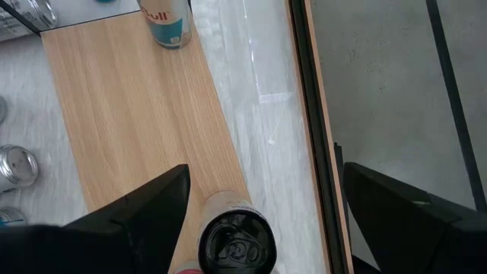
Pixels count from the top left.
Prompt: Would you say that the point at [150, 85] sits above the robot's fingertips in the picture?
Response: yes

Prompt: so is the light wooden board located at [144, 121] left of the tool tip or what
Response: yes

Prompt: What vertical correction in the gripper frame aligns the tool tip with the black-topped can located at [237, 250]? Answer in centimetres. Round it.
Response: down: 7 centimetres

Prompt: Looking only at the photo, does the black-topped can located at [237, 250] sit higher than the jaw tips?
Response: no

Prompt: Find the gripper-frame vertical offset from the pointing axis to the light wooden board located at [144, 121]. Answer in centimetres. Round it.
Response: down: 4 centimetres

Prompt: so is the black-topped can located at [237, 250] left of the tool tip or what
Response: yes

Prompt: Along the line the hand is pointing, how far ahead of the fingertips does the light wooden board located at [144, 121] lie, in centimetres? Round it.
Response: 21 centimetres

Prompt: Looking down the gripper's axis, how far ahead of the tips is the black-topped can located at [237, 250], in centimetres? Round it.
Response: 3 centimetres

